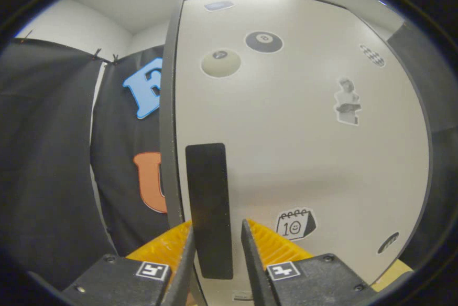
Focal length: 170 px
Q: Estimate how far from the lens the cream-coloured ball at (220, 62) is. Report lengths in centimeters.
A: approximately 16.1 centimeters
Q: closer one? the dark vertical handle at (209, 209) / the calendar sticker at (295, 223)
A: the dark vertical handle
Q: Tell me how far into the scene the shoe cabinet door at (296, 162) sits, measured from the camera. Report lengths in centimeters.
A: approximately 15.0 centimeters
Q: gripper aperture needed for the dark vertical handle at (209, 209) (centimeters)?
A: approximately 2.8 centimeters
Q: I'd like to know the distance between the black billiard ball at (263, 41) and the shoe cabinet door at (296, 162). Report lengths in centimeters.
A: approximately 16.4 centimeters
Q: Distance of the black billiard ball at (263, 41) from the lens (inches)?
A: approximately 6.0 inches
